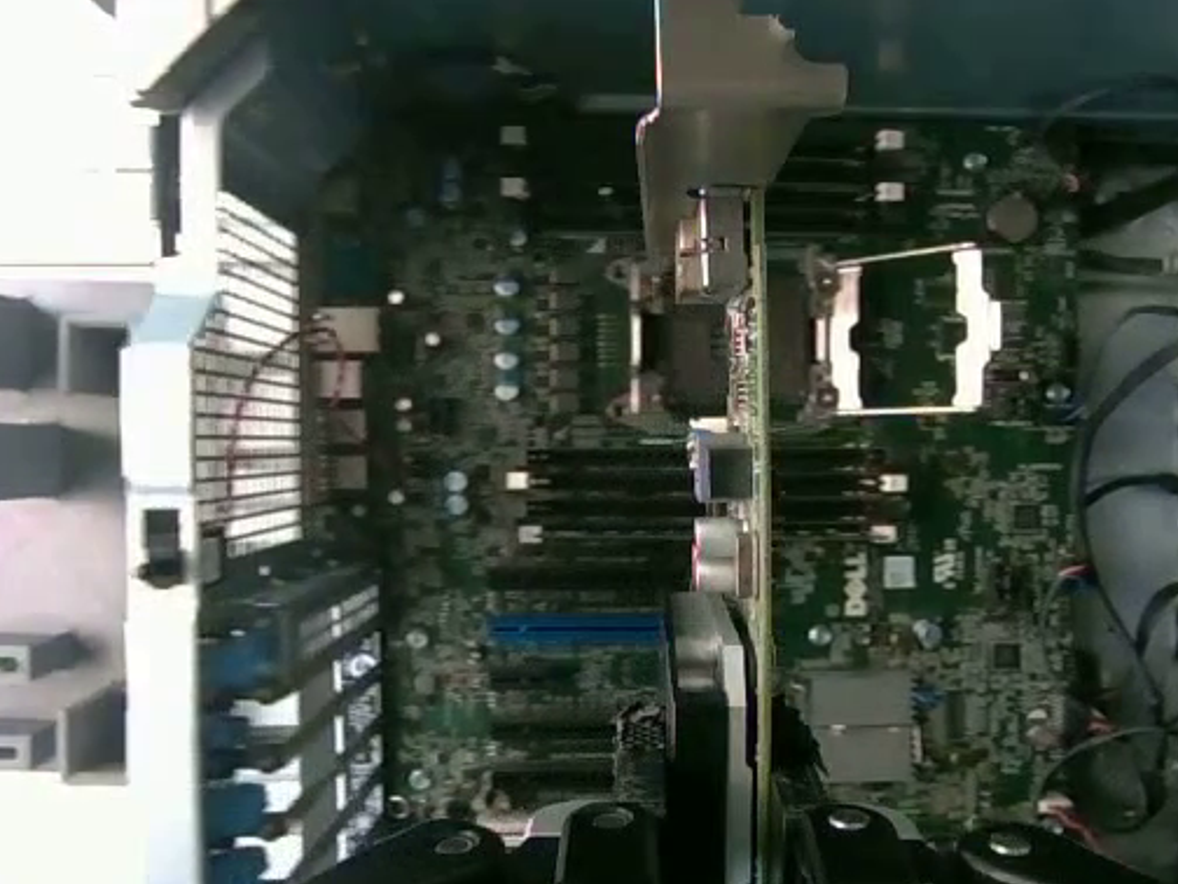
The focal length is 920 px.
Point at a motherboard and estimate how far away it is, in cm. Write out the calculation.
Position in the image: (524, 457)
Endpoints: (333, 471), (1067, 461)
Size in pixels = sqrt((1067 - 333)^2 + (471 - 461)^2) = 734 px
Actual size: about 29.7 cm
Depth = focal length * actual size / size in pixels = 920 * 29.7 / 734 = 37.2 cm
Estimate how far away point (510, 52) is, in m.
0.32
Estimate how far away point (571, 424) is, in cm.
37.4
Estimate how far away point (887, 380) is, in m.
0.38
